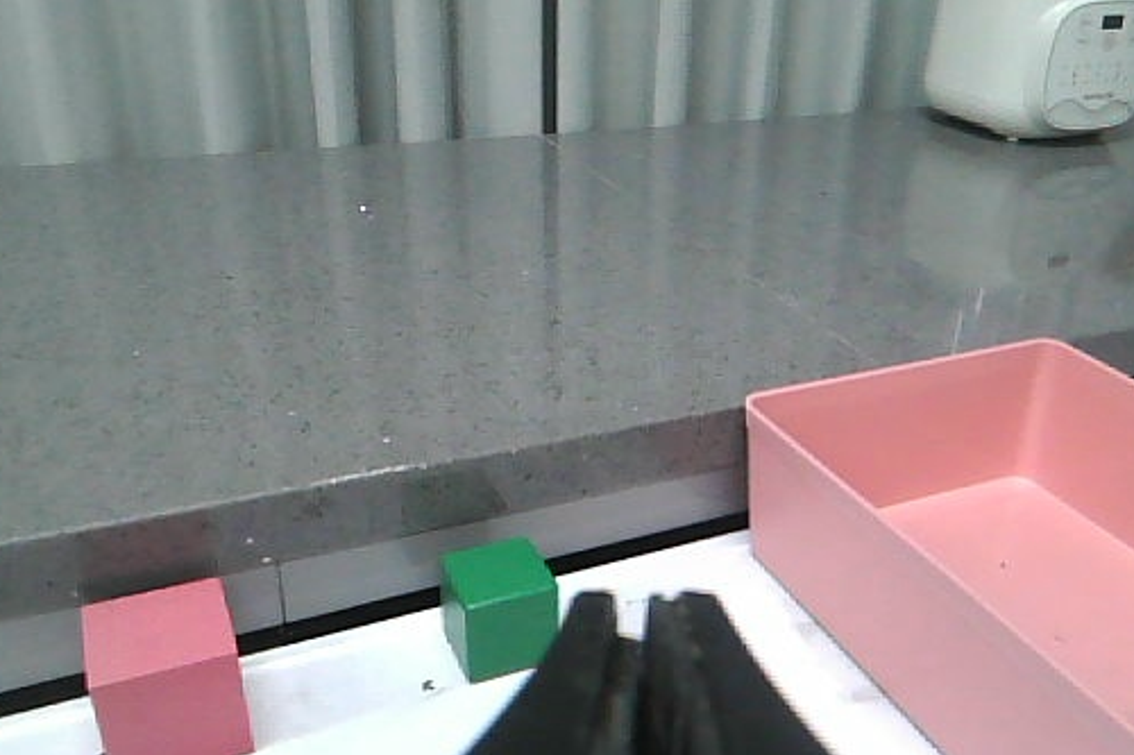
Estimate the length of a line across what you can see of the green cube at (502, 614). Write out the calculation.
Real size ~ 6.5 cm
Edge pixels: (485, 546), (516, 669)
Size in the image = sqrt((516 - 485)**2 + (669 - 546)**2) = 127 px
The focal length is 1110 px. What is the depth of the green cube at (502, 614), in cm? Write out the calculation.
Depth = focal length * real size / size in the image = 1110 * 6.5 / 127 = 56.8 cm
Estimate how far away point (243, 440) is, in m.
0.579
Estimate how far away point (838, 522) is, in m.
0.557
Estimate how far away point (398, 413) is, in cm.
61.4
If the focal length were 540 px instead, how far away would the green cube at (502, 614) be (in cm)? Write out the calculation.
Depth = focal length * real size / size in the image = 540 * 6.5 / 127 = 27.6 cm
